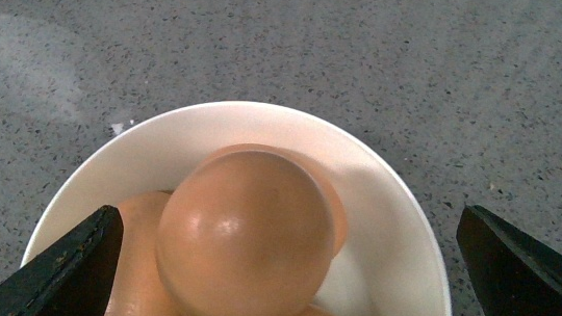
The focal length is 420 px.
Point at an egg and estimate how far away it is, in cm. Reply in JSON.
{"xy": [245, 234], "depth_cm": 8.2}
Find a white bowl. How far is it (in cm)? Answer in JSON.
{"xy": [386, 283], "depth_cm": 12.8}
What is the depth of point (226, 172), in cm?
8.7
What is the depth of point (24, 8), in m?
0.260
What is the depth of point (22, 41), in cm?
24.1
